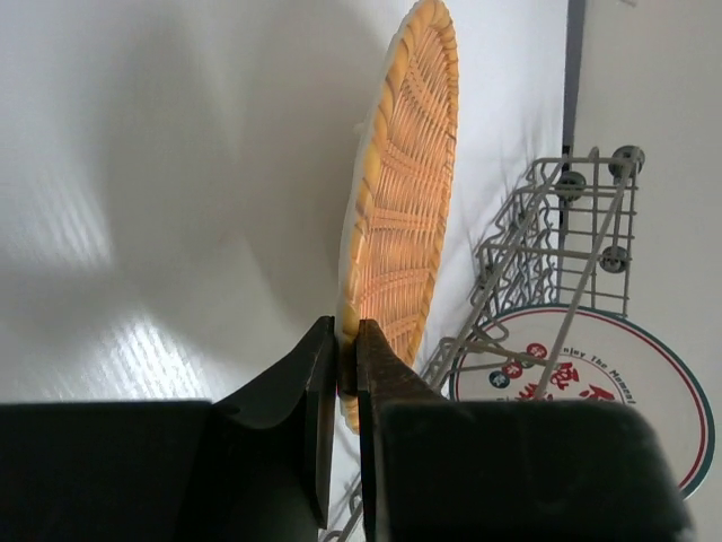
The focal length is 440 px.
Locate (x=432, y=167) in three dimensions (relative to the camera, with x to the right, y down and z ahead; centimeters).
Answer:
(3.3, -5.2, 21.1)

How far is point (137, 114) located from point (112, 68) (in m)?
0.013

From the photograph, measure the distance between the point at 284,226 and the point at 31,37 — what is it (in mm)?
99

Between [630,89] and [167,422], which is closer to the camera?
[167,422]

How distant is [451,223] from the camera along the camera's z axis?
0.314 meters

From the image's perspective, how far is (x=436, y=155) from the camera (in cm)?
20.9

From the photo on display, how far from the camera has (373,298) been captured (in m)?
0.185

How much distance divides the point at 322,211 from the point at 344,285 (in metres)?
0.083

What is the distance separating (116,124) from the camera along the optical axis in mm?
126

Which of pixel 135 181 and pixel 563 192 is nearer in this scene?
pixel 135 181

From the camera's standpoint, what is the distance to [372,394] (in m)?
0.081

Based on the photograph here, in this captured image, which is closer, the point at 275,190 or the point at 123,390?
the point at 123,390

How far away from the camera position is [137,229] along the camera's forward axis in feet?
0.444

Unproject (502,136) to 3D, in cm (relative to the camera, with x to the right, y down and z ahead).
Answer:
(11.5, -11.7, 36.5)

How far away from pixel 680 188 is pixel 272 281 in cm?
54.4

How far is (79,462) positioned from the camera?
3.1cm

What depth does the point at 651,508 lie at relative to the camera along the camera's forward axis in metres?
0.029

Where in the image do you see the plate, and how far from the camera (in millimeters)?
(401,192), 187 millimeters
